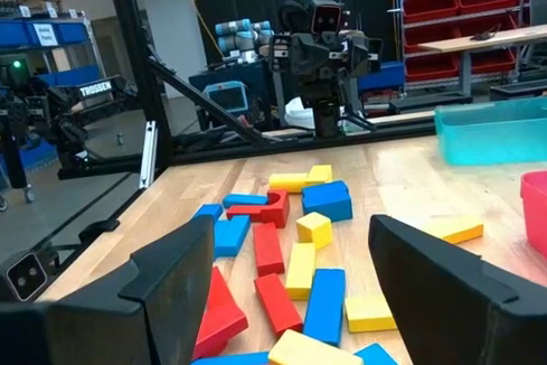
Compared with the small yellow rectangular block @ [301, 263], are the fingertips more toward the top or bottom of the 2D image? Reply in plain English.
The fingertips are nearer the top of the 2D image than the small yellow rectangular block @ [301, 263].
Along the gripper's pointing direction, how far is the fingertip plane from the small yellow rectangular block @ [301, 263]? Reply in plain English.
Approximately 22.0 cm.
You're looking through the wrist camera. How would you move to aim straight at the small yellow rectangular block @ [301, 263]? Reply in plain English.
Shift 3.0 cm right and 17.1 cm down.
